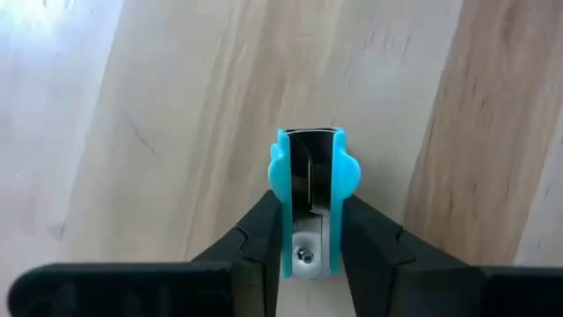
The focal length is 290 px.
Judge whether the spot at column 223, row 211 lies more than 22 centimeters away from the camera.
No.

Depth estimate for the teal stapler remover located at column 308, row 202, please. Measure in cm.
The estimated depth of the teal stapler remover located at column 308, row 202 from the camera is 9.5 centimeters.

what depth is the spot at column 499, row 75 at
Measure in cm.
The depth of the spot at column 499, row 75 is 10.6 centimeters.

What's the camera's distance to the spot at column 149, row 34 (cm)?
The camera's distance to the spot at column 149, row 34 comes out to 11.8 centimeters.

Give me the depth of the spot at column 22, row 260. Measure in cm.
The picture puts the spot at column 22, row 260 at a depth of 12.2 centimeters.

